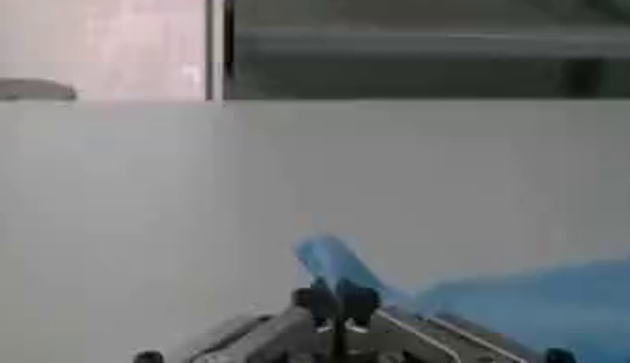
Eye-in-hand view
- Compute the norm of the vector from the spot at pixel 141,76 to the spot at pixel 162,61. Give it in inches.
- 2.8 inches.
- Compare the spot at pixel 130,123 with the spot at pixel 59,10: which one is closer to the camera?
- The spot at pixel 130,123.
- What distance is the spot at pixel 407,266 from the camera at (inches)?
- 13.3 inches.
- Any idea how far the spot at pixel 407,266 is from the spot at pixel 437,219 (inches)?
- 2.3 inches.
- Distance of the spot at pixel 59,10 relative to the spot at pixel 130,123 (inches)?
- 47.5 inches.
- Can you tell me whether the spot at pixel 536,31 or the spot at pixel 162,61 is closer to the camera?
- The spot at pixel 536,31.
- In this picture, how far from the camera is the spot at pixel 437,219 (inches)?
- 15.1 inches.
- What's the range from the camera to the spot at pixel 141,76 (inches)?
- 63.8 inches.
